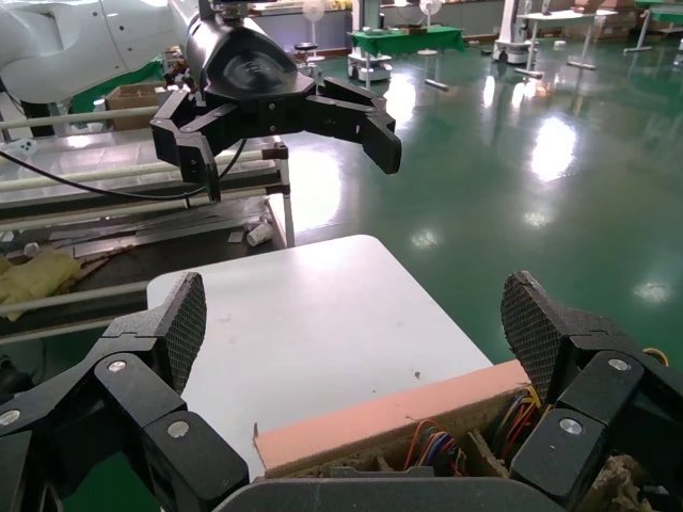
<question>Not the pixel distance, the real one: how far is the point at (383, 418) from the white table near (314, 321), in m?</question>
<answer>Roughly 0.447 meters</answer>
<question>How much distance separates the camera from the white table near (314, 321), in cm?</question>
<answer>Roughly 85.3 centimeters</answer>
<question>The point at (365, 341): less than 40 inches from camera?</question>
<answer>Yes</answer>
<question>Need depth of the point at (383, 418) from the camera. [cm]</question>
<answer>Roughly 41.6 centimeters</answer>
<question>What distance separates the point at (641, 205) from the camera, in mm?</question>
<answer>Roughly 2833 millimeters</answer>
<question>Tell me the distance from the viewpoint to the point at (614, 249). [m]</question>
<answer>Roughly 2.451 meters</answer>
